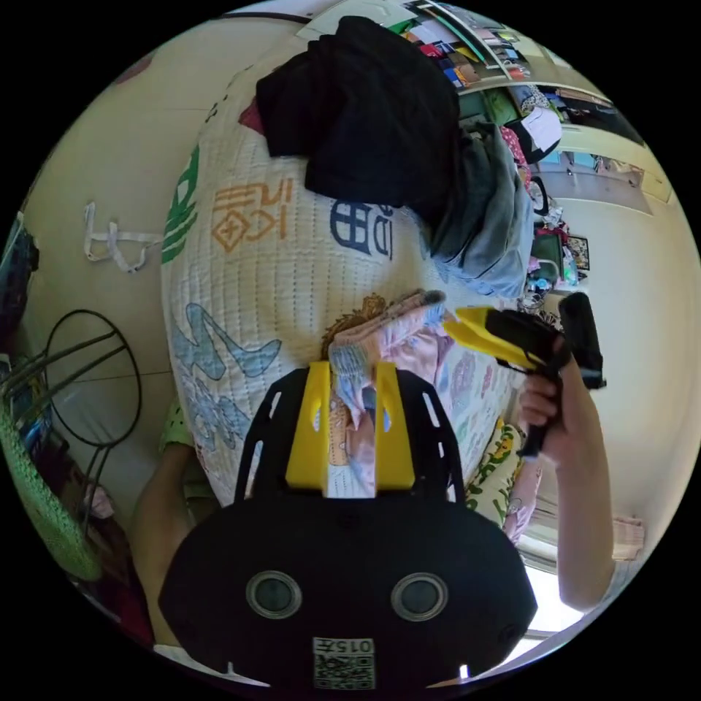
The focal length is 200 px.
I want to know how far the spot at <377, 205> is from the camera.
a) 0.098 m
b) 0.146 m
c) 0.066 m
b) 0.146 m
How much distance separates the camera from the white quilted cover at <256, 293>?
a) 0.113 m
b) 0.175 m
c) 0.271 m
a) 0.113 m
For the grey-blue denim garment at <489, 212> and the spot at <199, 283>, whose distance to the camera is larger?
a) the grey-blue denim garment at <489, 212>
b) the spot at <199, 283>
a) the grey-blue denim garment at <489, 212>
How much farther into the scene does the spot at <510, 492> lie than the spot at <229, 192>?
a) 0.393 m
b) 0.709 m
b) 0.709 m
please estimate depth for the spot at <339, 366>
a) 0.313 m
b) 0.209 m
c) 0.139 m
d) 0.470 m
c) 0.139 m
Estimate the distance from the camera to the spot at <495, 249>.
a) 0.076 m
b) 0.160 m
b) 0.160 m
I'd like to know the distance between the white quilted cover at <256, 293> and the grey-blue denim garment at <489, 212>.
a) 0.216 m
b) 0.110 m
a) 0.216 m
So how far is the spot at <510, 492> from the spot at <229, 192>?
a) 15.881 m
b) 7.224 m
c) 1.495 m
d) 3.286 m
c) 1.495 m
